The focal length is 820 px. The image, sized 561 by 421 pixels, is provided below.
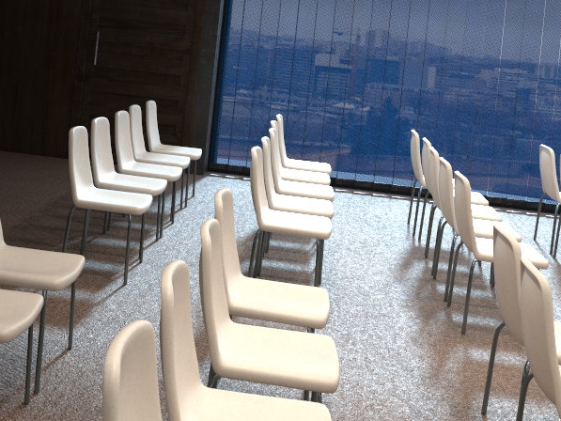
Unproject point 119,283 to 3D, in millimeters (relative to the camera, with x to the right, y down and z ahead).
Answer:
(-999, 442, 5275)

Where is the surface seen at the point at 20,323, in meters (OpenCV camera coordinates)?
(-0.96, 0.41, 3.16)

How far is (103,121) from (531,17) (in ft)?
17.1

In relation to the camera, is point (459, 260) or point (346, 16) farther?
point (346, 16)

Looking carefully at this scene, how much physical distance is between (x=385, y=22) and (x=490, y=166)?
6.36ft

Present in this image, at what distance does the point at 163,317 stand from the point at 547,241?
625 centimetres

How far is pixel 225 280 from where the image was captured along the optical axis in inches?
143

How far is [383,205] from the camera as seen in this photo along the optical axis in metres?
8.80

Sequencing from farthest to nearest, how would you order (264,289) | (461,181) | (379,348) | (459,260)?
1. (459,260)
2. (461,181)
3. (379,348)
4. (264,289)

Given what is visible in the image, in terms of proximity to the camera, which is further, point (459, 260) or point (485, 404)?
point (459, 260)

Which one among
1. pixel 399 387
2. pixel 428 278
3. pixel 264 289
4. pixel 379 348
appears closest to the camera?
pixel 264 289

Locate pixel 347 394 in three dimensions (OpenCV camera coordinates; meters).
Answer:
(0.30, 0.83, 4.13)

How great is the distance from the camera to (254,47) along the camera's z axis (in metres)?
9.20

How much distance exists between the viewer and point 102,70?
30.0 feet

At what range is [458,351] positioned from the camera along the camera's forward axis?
487cm

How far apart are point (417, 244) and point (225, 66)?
3.25m

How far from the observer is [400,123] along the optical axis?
365 inches

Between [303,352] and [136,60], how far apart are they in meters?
6.43

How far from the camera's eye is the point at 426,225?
26.5ft

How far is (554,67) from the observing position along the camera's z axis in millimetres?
9088

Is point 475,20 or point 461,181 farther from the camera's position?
point 475,20

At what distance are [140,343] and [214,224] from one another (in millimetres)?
1184

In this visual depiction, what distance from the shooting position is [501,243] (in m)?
3.69
